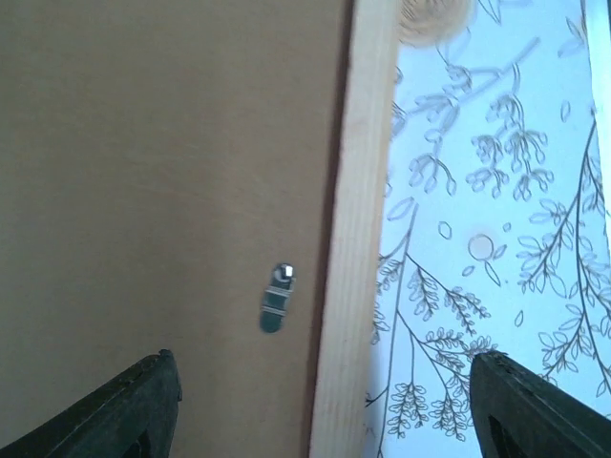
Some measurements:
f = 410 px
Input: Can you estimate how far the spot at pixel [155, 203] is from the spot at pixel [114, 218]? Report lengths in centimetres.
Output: 1.6 centimetres
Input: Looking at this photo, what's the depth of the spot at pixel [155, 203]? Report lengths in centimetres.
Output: 15.0 centimetres
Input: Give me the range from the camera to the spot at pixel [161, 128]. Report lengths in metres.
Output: 0.151 metres
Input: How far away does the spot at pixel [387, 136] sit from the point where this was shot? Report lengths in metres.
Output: 0.131 metres
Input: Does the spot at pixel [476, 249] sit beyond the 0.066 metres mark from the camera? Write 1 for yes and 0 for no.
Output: 1
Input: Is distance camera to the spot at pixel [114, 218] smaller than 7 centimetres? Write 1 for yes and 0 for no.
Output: 0
